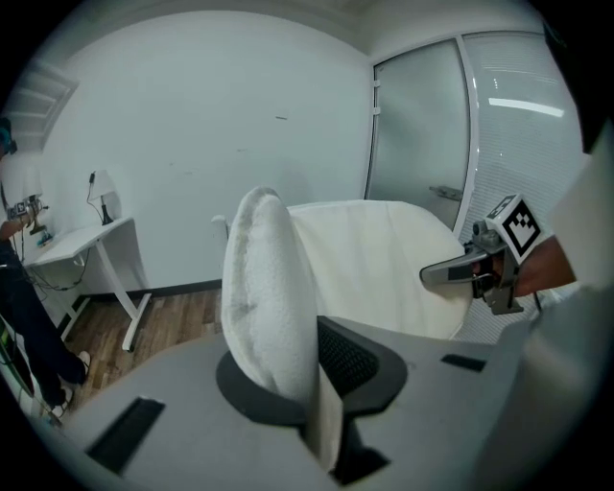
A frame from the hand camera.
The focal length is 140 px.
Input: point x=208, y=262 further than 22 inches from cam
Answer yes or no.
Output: yes
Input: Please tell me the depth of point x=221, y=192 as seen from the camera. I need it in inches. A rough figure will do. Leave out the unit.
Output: 38
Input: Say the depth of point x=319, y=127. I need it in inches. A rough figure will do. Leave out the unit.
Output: 41
